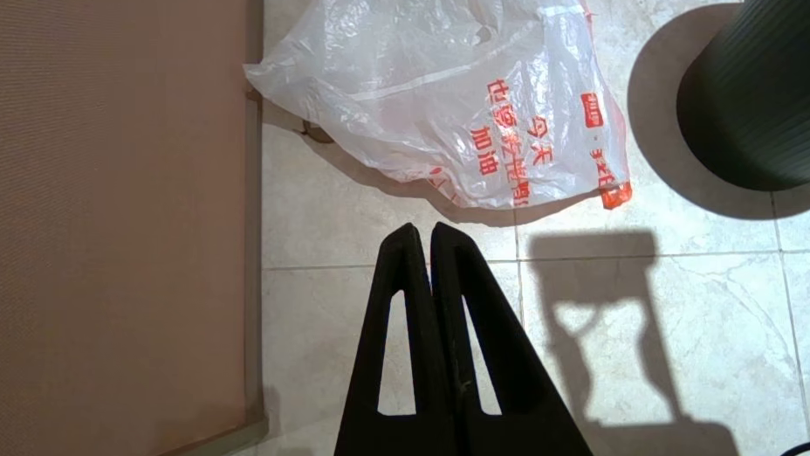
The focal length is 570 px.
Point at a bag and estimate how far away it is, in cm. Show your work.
Position in the image: (434, 58)
Edge pixels: (248, 77), (601, 77)
Size in the image = 601 − 248 = 353 px
Real size ≈ 37.8 cm
Distance from the camera = focal length × real size ÷ size in the image = 570 × 37.8 ÷ 353 = 61.0 cm
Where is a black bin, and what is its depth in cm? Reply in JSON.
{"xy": [806, 85], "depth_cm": 47.4}
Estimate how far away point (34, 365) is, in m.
0.303
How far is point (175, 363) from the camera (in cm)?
45.2
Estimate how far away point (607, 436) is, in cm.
63.1
